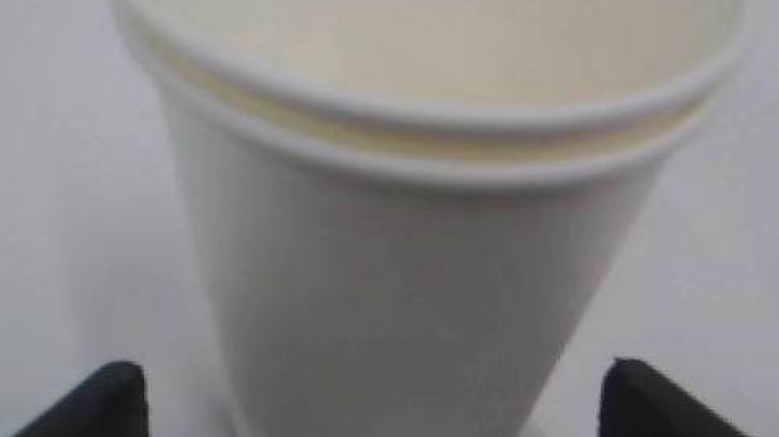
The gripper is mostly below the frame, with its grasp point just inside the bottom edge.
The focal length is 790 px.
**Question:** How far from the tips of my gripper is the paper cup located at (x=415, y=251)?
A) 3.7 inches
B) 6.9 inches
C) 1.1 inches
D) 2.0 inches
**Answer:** D)

